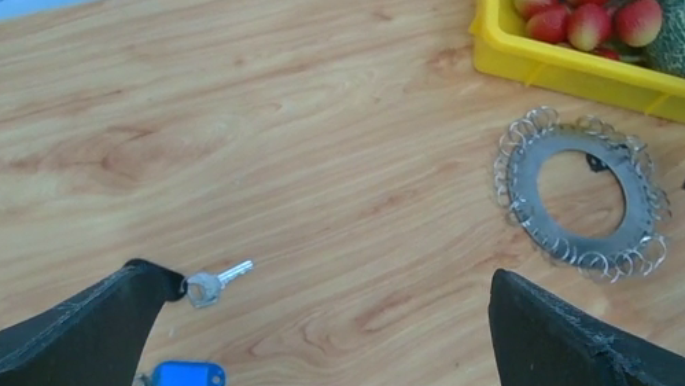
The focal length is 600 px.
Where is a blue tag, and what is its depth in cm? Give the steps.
Pixel: (184, 378)
Edge pixels: (152, 376), (225, 380)
Size in the image = √((225 - 152)² + (380 - 376)²) = 73 px
Real size ≈ 4.8 cm
Distance from the camera = focal length × real size / size in the image = 600 × 4.8 / 73 = 39.5 cm
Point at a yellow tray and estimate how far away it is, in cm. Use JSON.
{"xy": [544, 65], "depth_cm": 51.9}
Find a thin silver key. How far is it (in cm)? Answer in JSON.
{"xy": [203, 285], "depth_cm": 42.9}
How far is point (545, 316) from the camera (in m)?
0.11
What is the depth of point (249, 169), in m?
0.47
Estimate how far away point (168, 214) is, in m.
0.45
